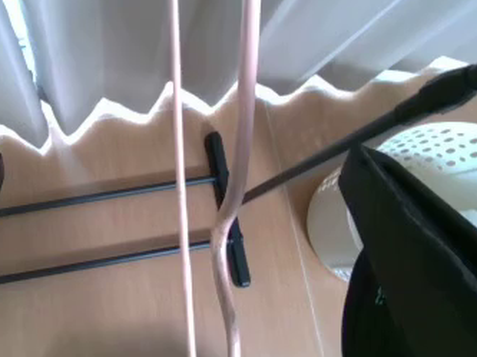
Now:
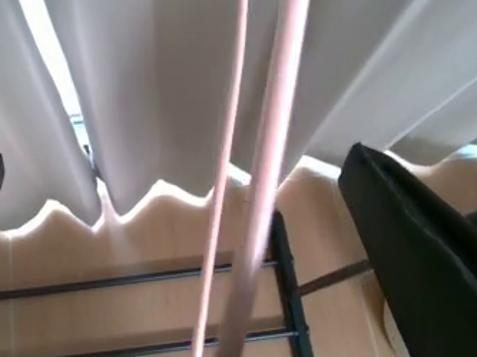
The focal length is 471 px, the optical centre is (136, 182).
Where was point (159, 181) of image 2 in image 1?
[103, 100]
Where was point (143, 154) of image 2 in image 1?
[90, 78]
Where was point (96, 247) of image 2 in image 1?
[45, 168]
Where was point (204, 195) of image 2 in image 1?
[146, 112]
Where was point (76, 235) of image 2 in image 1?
[25, 158]
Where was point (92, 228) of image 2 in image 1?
[40, 150]
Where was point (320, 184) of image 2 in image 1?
[254, 105]
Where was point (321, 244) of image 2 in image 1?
[255, 161]
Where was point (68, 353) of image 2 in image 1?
[23, 270]
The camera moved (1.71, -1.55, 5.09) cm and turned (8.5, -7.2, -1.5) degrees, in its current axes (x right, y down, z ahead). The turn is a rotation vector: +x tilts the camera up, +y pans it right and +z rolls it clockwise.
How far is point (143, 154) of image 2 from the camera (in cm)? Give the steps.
Match in image 1: (90, 78)
Lens distortion: small
With the camera's turn undone = (90, 78) rotated by (-8.5, 7.2, 1.5) degrees = (152, 149)
Disparity in x = 152 - 143 = 9 px, too small to triangulate
Depth ≈ 92.8 cm
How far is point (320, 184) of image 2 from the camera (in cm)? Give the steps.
Match in image 1: (254, 105)
Lens distortion: small
With the camera's turn undone = (254, 105) rotated by (-8.5, 7.2, 1.5) degrees = (319, 178)
Disparity in y = 178 - 184 = -6 px, too small to triangulate
Depth ≈ 119.5 cm
